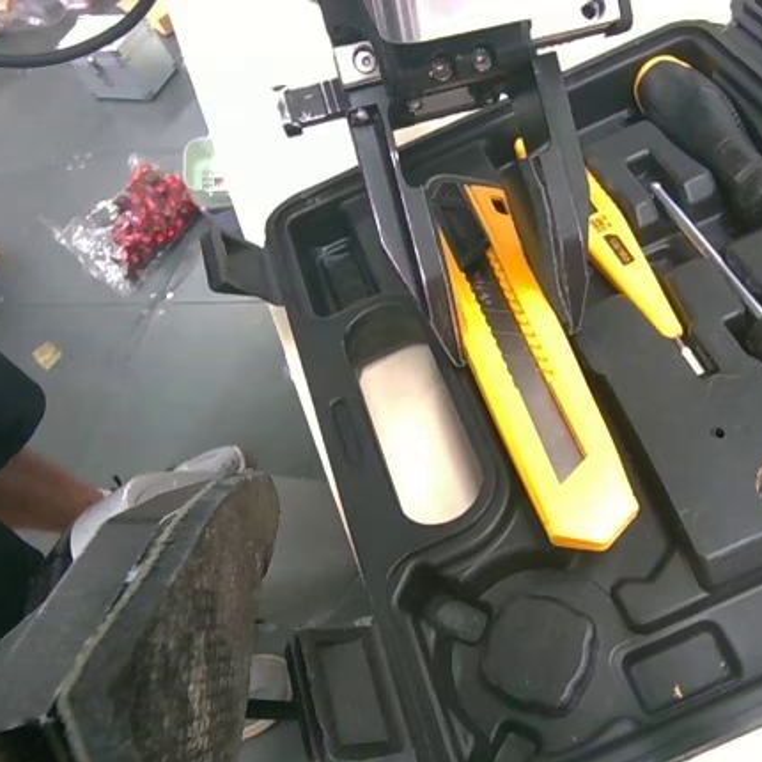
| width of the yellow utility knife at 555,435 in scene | 2.8 cm. |
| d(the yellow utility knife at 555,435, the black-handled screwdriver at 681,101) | 14.0 cm. |
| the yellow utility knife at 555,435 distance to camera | 18.8 cm. |
